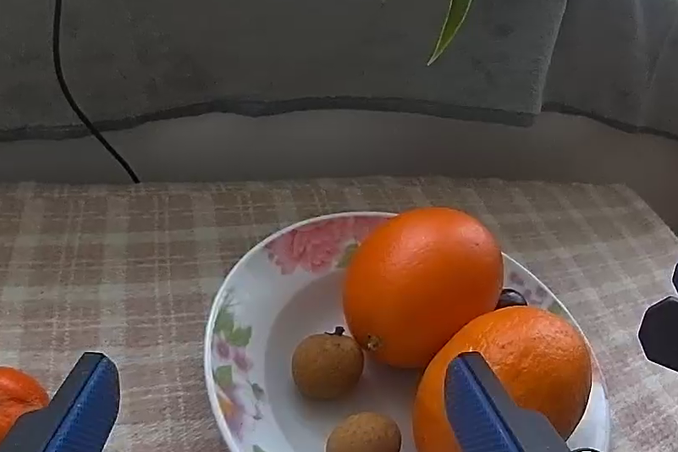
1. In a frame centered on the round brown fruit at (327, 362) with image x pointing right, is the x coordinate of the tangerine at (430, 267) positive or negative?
positive
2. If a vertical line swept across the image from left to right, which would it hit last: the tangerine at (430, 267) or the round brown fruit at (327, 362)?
the tangerine
